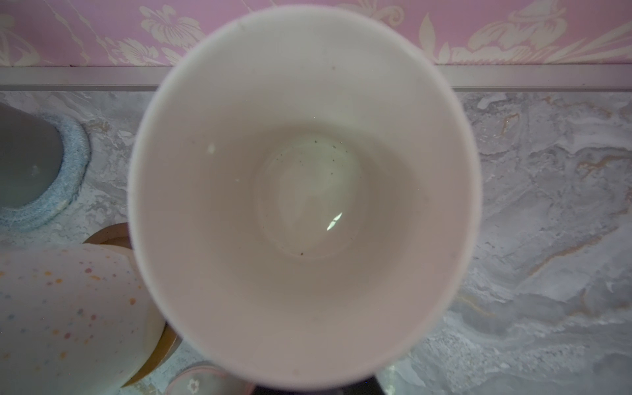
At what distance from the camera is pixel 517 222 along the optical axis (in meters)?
0.162

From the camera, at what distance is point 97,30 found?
196 millimetres

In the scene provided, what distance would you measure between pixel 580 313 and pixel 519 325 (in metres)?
0.040

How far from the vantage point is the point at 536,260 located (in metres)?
0.157

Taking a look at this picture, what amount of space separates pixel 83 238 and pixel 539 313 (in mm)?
357

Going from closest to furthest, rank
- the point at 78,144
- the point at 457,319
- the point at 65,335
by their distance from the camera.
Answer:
the point at 65,335 < the point at 457,319 < the point at 78,144

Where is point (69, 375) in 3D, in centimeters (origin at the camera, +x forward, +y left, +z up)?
(9.4, 10.5, -7.2)

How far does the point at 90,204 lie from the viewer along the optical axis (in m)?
0.195

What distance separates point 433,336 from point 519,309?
0.202ft

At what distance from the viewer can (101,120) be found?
0.209 metres

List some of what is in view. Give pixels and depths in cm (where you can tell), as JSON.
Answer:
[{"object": "grey-blue coaster", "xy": [72, 164], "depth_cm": 19.6}, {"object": "lavender cup", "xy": [304, 191]}]

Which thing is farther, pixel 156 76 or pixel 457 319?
pixel 156 76

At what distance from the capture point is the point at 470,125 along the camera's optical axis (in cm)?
17.7

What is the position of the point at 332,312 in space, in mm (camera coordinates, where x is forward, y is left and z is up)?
(77, -5, -39)

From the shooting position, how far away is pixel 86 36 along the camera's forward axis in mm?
203

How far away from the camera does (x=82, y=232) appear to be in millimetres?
191

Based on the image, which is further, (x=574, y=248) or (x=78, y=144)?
(x=78, y=144)

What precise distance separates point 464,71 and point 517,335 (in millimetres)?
191
